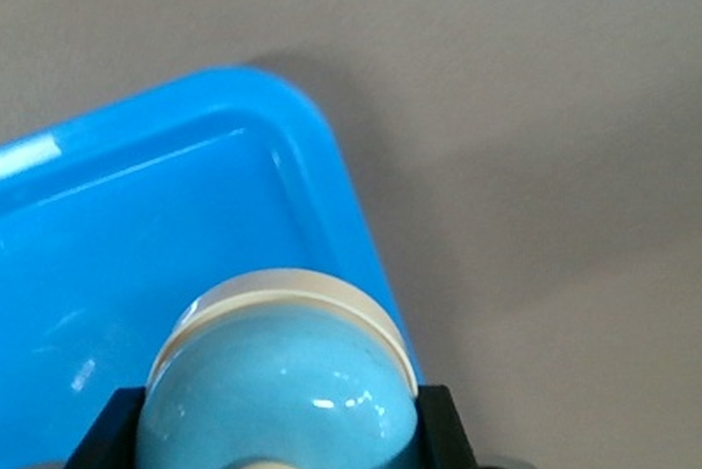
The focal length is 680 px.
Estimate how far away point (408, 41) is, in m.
0.248
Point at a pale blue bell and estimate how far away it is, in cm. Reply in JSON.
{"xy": [279, 445], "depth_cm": 11.9}
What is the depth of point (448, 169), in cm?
25.6
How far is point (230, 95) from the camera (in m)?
0.219
